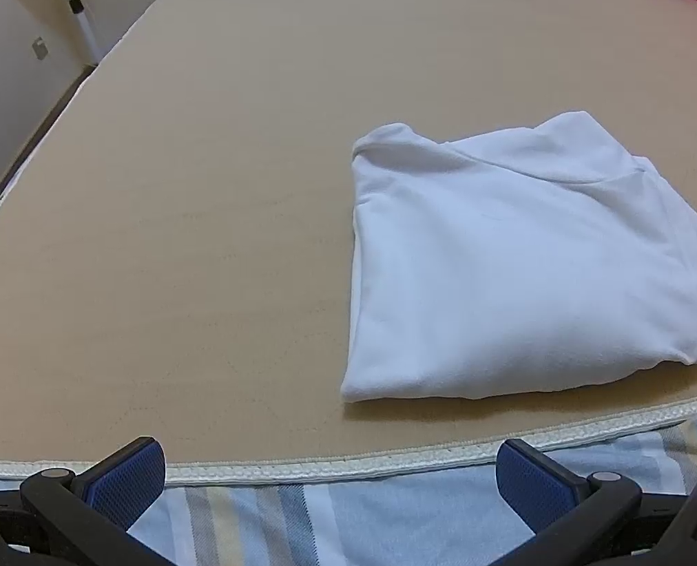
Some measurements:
Measured from the camera, the spot at pixel 464,246 is 34 centimetres away.
Between the white garment seen at 521,266 and the tan mat seen at 211,170, the nearer to the camera turns out to be the white garment.
The spot at pixel 576,526 is at a depth of 7 centimetres.
